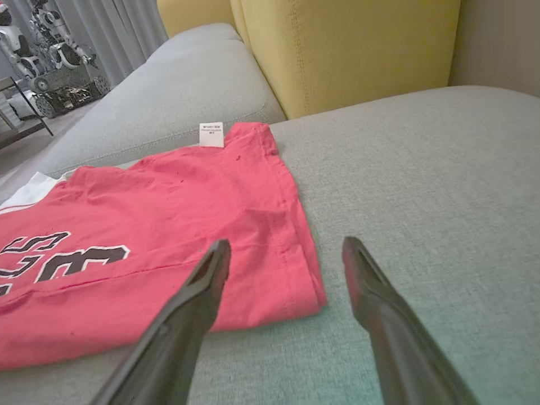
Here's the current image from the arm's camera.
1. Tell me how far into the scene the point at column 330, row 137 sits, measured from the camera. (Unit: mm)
309 millimeters.
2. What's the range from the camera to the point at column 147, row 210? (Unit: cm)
25.0 centimeters.
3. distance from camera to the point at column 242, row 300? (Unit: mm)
155 millimeters.
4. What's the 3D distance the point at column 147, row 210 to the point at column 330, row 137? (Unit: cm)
20.0 centimeters.
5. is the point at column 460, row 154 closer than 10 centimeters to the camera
No.
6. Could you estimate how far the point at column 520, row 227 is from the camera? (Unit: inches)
6.4 inches.
